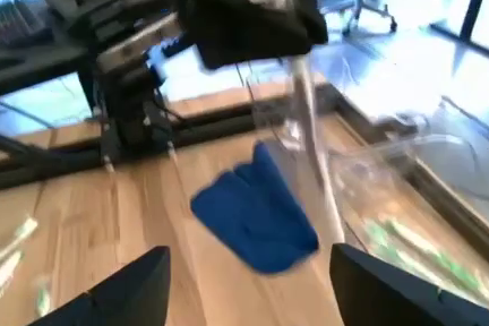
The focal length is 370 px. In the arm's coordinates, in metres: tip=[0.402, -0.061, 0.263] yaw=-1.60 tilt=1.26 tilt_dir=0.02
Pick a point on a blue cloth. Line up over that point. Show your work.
Blue cloth: at (246, 207)
Spot straight below the gripper: below the picture
Offset right in the picture ~ -0.015 m
Offset up in the picture ~ 0.312 m
Picture right, in the arm's axes = (cos(yaw), sin(yaw)) = (cos(-1.60), sin(-1.60)) = (-0.029, -1.000)
Picture up, in the arm's axes = (-sin(yaw), cos(yaw)) = (1.000, -0.029)
Move = offset right * picture right + offset up * picture up = -0.015 * (-0.029, -1.000) + 0.312 * (1.000, -0.029) = (0.312, 0.006) m
New position = tip + move = (0.402, -0.061) + (0.312, 0.006) = (0.714, -0.055) m
Length of the move = sqrt(0.312**2 + 0.006**2) = 0.312 m
Lined up to begin with (within 0.02 m)? 0.312 >= 0.02, so no
